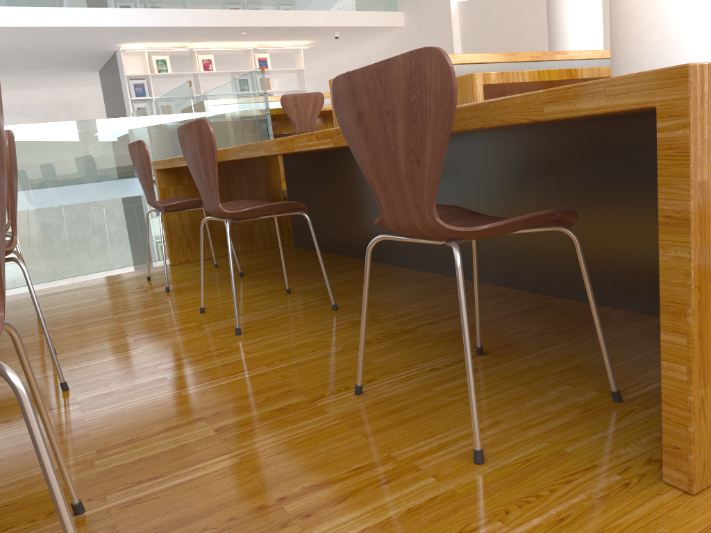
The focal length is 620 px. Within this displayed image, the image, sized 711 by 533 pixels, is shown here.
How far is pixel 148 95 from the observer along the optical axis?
9.01 metres

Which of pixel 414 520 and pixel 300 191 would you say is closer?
pixel 414 520

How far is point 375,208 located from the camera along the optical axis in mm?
2900

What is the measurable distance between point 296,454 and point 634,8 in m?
1.67

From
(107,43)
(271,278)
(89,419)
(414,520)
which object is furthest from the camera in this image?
(107,43)

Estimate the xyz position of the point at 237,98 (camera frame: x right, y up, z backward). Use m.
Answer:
(-0.82, 1.17, -4.28)

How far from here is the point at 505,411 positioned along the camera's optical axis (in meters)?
1.23

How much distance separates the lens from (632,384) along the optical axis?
129 centimetres

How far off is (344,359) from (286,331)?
38 centimetres

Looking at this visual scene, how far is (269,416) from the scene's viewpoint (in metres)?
1.33

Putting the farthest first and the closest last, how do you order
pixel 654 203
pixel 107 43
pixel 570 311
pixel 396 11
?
pixel 396 11 > pixel 107 43 > pixel 570 311 > pixel 654 203

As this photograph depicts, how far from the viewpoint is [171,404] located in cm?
146

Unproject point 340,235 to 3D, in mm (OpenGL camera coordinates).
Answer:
(-79, 163, -3255)

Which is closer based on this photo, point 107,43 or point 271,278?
point 271,278

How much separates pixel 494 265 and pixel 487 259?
4cm

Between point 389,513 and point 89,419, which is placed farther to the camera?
point 89,419

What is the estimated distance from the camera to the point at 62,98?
39.6 ft

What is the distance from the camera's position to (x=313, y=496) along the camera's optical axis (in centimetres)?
100

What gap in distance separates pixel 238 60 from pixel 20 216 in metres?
8.61

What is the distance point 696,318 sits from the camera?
85 centimetres

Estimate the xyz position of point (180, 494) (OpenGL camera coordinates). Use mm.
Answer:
(-299, -391, -1056)

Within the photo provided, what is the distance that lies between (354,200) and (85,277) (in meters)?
11.1

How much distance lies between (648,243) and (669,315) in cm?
91
